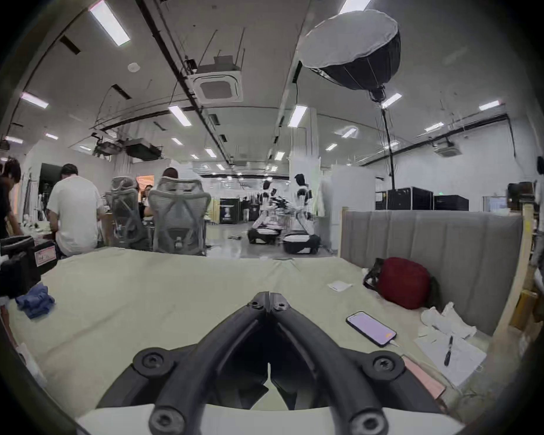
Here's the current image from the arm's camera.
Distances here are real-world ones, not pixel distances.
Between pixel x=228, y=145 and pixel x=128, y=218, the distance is 6.99 m.
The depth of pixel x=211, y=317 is 0.43 m.
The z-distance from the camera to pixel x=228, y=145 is 7.36 m.
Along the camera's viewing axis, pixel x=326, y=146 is 6.61 m out.
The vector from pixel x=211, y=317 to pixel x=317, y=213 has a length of 3.43 m.
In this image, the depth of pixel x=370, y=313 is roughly 0.44 m.
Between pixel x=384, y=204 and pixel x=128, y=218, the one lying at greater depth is pixel x=384, y=204.
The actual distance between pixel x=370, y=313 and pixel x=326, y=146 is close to 7.34 m.
